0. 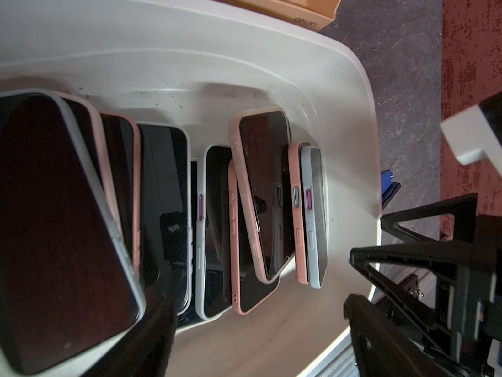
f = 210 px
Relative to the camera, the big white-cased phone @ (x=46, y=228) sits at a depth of 133 mm.
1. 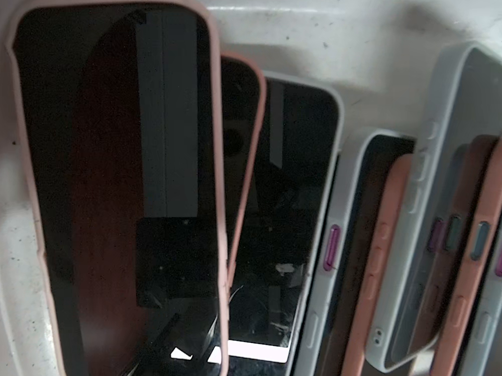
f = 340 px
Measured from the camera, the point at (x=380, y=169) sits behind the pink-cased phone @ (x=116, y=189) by 38 mm.
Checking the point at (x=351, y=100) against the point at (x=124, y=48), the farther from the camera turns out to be the point at (x=351, y=100).
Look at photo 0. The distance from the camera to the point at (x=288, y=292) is 267 mm.
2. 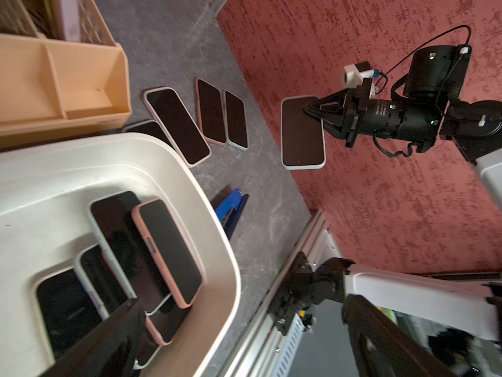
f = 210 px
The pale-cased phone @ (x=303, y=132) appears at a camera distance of 389 mm.
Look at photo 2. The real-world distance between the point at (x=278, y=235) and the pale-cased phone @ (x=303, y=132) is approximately 272 mm.
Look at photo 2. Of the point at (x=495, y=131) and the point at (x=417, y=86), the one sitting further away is the point at (x=417, y=86).
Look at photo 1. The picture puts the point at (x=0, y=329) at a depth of 133 mm.
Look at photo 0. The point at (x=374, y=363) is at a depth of 77 mm.
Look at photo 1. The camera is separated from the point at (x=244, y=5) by 158 mm.
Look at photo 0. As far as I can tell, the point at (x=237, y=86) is 221 mm from the camera.
